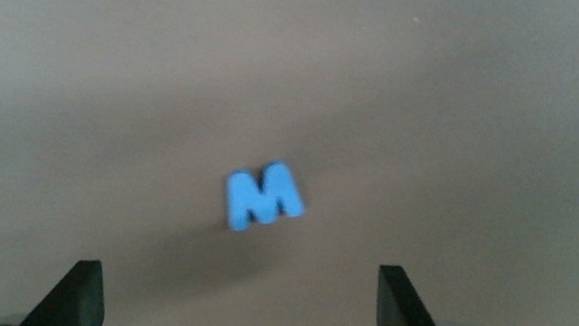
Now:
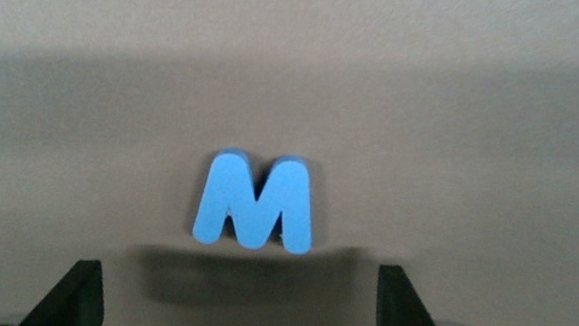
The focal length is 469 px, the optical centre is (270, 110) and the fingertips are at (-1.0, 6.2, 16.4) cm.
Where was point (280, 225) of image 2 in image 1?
[281, 204]
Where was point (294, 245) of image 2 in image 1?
[294, 212]
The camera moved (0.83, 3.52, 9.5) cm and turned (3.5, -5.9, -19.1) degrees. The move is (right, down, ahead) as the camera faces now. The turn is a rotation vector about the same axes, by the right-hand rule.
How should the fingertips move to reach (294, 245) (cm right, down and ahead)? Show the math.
In image 1: (294, 212)
Lens distortion: small
Corrected for the turn = (294, 212) rotated by (-3.5, 5.9, 19.1) degrees = (302, 253)
Disparity in x = 302 - 294 = 8 px, too small to triangulate
Depth by eye ≈ 14.5 cm
Right of the camera = (x - centre x) × depth / focal length = (294 - 270) × 14.5 / 469 = 0.7 cm
Down from the camera = (y - centre y) × depth / focal length = (245 - 110) × 14.5 / 469 = 4.2 cm
From the fingertips = (right, down, depth) - fingertips = (0.7, 4.2, 14.5) - (-1.0, 6.2, 16.4) = (1.7, -2.0, -1.9) cm
Between the fingers? no
